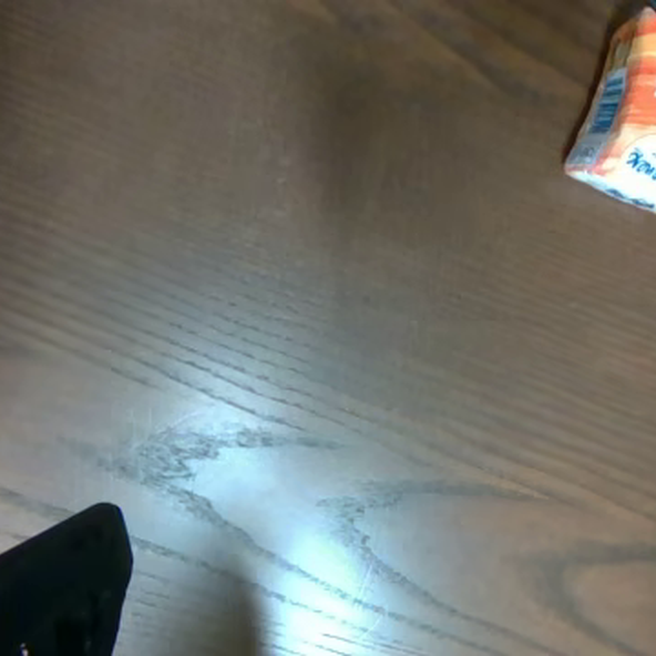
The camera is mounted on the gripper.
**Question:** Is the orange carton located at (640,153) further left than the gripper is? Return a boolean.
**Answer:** False

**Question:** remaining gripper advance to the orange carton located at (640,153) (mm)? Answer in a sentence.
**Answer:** The axial distance from the jaws to the orange carton located at (640,153) is 188 millimetres.

